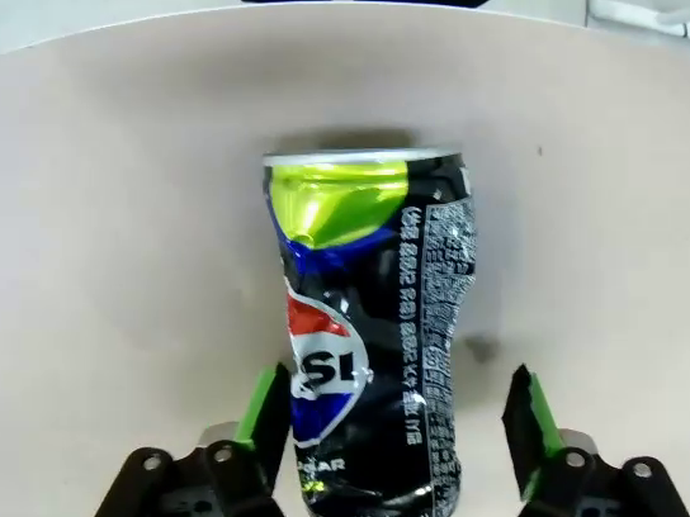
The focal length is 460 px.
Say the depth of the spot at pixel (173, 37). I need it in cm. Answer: The depth is 12.4 centimetres.
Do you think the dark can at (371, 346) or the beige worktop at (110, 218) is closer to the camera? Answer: The dark can, it seems.
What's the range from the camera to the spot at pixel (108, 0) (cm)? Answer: 84.1 centimetres from the camera.
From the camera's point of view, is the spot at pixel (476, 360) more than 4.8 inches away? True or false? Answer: true
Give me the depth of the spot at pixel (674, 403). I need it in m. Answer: It's roughly 0.174 metres from the lens.
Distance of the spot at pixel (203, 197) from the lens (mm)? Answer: Looks like 136 millimetres.
